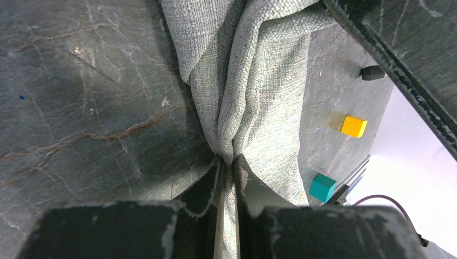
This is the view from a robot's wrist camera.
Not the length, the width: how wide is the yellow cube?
1.1 inches
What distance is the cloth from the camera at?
4.1 inches
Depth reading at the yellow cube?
13.2 inches
